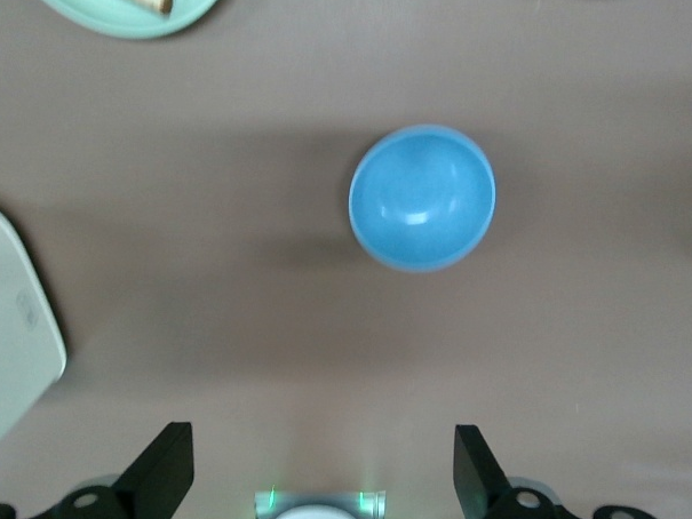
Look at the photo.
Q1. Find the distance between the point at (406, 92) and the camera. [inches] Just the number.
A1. 16.4

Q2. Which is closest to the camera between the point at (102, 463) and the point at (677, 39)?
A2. point at (677, 39)

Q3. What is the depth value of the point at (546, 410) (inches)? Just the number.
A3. 23.4

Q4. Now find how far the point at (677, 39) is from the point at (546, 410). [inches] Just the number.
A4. 17.8

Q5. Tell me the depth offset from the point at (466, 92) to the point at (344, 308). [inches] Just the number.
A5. 4.0

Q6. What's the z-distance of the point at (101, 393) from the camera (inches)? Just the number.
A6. 22.3

